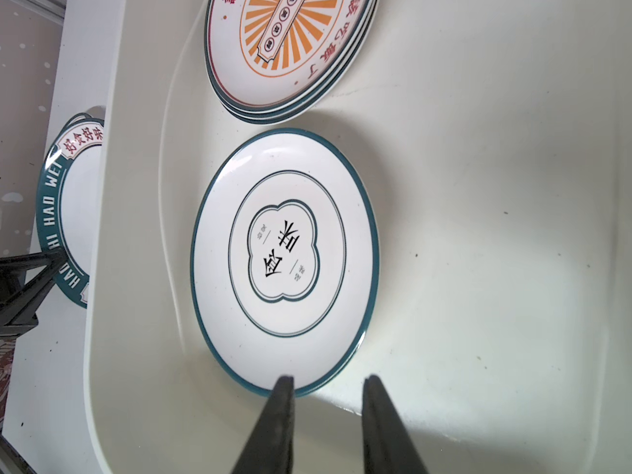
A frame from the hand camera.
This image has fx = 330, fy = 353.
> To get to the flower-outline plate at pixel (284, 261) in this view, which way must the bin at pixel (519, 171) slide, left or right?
left
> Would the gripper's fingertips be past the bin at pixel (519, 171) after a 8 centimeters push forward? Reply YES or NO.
NO
